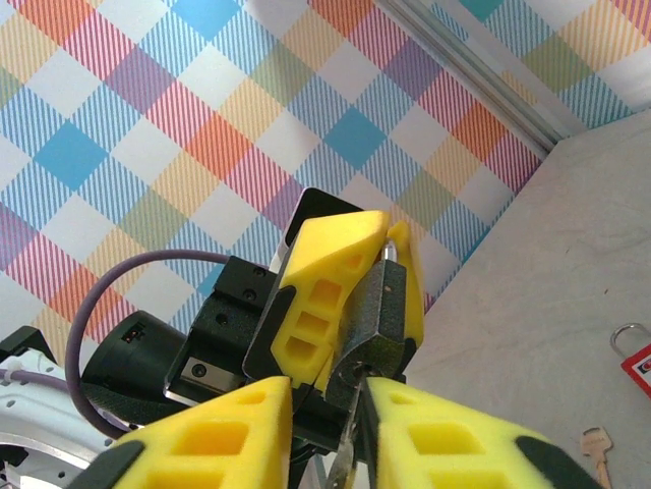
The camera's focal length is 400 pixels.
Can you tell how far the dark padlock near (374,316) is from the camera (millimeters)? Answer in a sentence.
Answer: The z-distance from the camera to the dark padlock near (374,316) is 100 mm.
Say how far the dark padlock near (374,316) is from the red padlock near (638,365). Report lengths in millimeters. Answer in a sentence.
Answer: The vector from the dark padlock near (374,316) to the red padlock near (638,365) has a length of 306 mm.
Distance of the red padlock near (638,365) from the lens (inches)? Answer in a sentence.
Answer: Relative to the camera, the red padlock near (638,365) sits at a depth of 11.7 in.
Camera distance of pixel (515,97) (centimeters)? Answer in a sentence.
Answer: Pixel (515,97) has a depth from the camera of 74.7 cm.
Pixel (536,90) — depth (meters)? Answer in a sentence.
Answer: From the lens, pixel (536,90) is about 0.704 m away.
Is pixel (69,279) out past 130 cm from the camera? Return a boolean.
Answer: false
